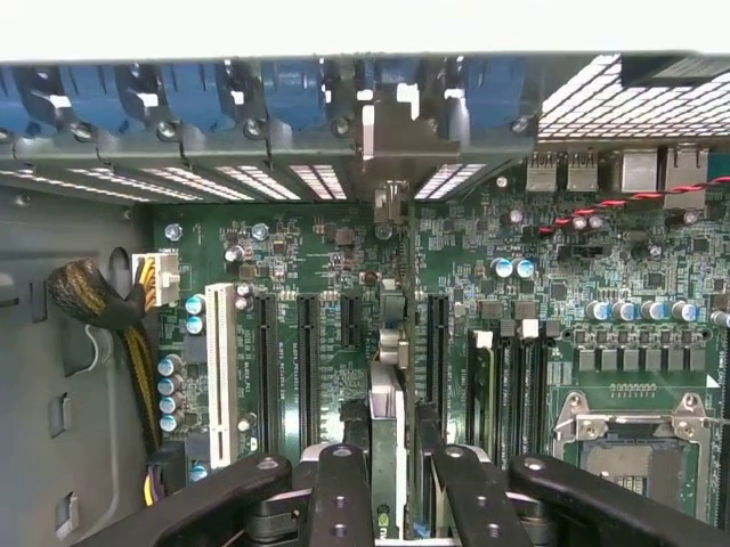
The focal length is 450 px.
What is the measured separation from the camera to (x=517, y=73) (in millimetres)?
84

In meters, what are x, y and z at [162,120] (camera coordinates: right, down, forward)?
(-0.046, -0.036, 0.102)

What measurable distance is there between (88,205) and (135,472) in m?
0.125

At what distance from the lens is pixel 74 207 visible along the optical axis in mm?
167

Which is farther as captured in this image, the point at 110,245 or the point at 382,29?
the point at 110,245

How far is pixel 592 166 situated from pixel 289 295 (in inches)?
5.81

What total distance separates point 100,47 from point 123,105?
0.108 feet

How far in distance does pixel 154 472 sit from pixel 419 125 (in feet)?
0.615

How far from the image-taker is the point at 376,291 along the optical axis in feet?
0.702

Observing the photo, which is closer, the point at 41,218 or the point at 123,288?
the point at 41,218

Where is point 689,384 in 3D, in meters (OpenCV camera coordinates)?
(0.157, 0.051, 0.214)

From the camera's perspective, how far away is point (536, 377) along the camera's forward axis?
0.211 metres

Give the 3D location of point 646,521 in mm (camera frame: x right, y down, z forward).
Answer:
(53, 45, 83)

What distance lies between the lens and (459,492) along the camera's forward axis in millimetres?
93

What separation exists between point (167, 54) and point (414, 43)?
0.035 m

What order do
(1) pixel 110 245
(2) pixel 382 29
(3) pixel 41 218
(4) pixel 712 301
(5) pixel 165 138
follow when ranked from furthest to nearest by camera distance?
(4) pixel 712 301, (1) pixel 110 245, (3) pixel 41 218, (5) pixel 165 138, (2) pixel 382 29

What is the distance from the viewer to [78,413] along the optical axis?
0.171 m

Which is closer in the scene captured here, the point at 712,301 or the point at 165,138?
the point at 165,138

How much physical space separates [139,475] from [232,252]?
0.382ft

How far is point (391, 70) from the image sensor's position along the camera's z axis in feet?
0.301

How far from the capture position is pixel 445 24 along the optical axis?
0.061 m

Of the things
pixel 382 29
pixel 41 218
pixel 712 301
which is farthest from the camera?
pixel 712 301

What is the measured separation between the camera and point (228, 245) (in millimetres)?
214
